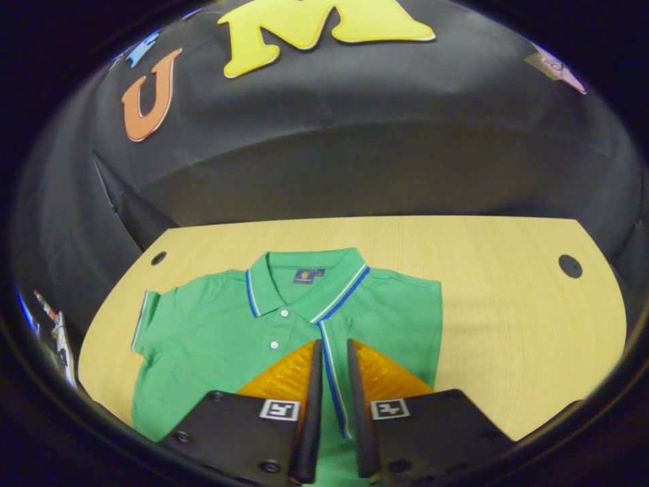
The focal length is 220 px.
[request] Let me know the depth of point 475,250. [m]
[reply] 0.263m
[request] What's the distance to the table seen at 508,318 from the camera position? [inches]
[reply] 6.5in
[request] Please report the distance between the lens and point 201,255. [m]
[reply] 0.401m
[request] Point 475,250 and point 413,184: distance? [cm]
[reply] 15.5cm
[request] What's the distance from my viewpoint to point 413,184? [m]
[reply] 0.320m
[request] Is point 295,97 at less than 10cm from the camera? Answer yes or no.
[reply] No
